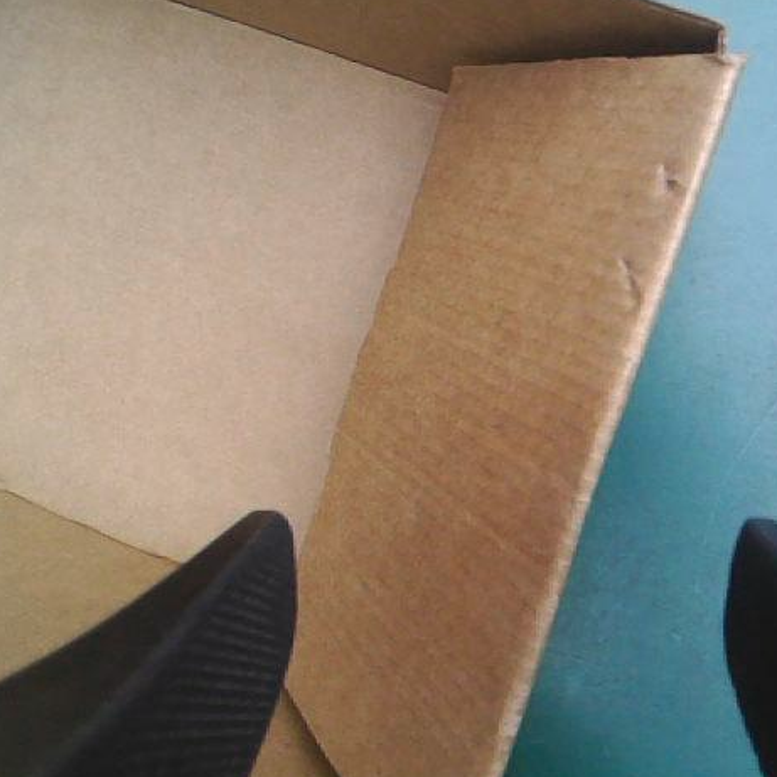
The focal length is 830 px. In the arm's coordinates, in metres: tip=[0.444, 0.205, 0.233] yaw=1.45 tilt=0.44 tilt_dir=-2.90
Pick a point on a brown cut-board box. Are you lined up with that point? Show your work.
Brown cut-board box: at (319, 255)
Spot straight below the gripper: (536, 537)
Error right in the image ≈ -0.085 m
Error up in the image ≈ 0.070 m
Image right, in the arm's axes = (cos(yaw), sin(yaw)) = (cos(1.45), sin(1.45)) = (0.121, 0.993)
Image up, in the arm's axes = (-sin(yaw), cos(yaw)) = (-0.993, 0.121)
Move = error right × image right + error up × image up = -0.085 × (0.121, 0.993) + 0.070 × (-0.993, 0.121) = (-0.080, -0.076) m
Goal = tip + move = (0.444, 0.205) + (-0.080, -0.076) = (0.364, 0.129) m
Distance to move = √((-0.080)² + (-0.076)²) = 0.110 m
Lined up (within 0.02 m)? 0.110 ≥ 0.02, so no
